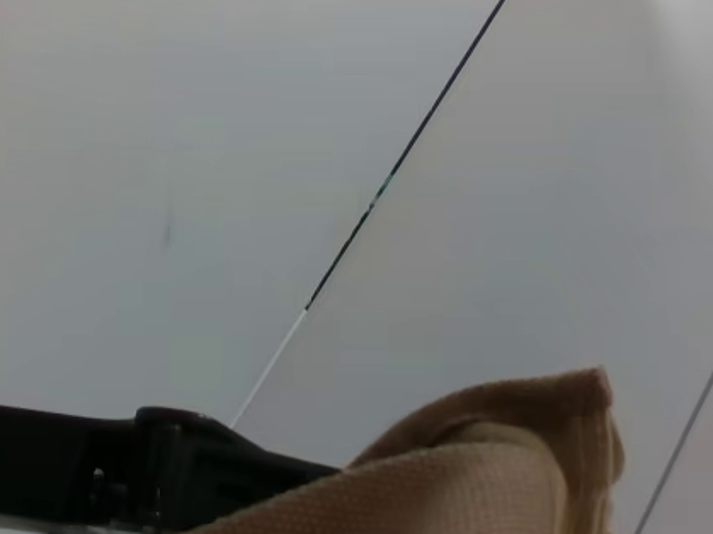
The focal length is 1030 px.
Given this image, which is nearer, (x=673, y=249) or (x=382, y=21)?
(x=673, y=249)

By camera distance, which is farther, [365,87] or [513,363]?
[365,87]

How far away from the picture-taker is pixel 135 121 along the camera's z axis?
0.814 metres

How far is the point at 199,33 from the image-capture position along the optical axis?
0.840m

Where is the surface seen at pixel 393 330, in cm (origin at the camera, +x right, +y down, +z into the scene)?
(3.2, 5.4, 87.1)

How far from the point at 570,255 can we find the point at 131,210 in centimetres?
34.9

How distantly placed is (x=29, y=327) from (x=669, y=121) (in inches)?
20.78

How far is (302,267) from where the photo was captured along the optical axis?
37.02 inches

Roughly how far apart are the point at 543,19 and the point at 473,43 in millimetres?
70

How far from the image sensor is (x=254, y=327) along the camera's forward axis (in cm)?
91.5

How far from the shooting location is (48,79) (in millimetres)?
764

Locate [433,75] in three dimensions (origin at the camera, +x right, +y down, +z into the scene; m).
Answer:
(0.074, -0.186, 1.011)

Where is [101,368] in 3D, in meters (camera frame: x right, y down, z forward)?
(-0.206, 0.082, 0.826)

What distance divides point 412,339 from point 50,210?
0.305 m

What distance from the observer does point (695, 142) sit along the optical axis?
81.0cm

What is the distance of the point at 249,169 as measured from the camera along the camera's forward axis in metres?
0.890

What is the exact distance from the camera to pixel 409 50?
3.241ft

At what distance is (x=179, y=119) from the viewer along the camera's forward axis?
0.838 metres

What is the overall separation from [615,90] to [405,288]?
0.811 feet

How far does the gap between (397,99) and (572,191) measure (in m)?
0.213
